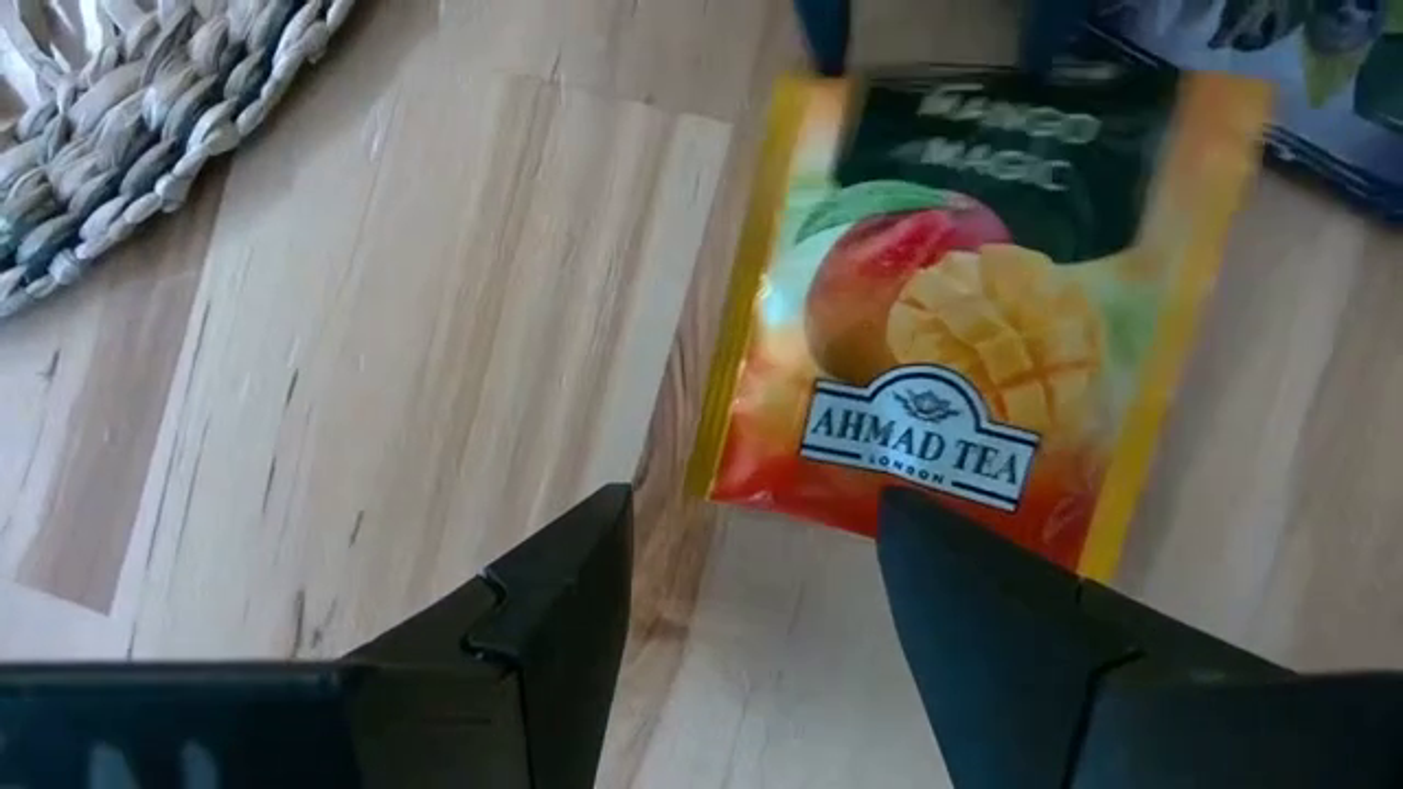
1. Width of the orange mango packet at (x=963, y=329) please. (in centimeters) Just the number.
6.1
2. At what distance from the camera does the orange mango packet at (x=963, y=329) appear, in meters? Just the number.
0.090
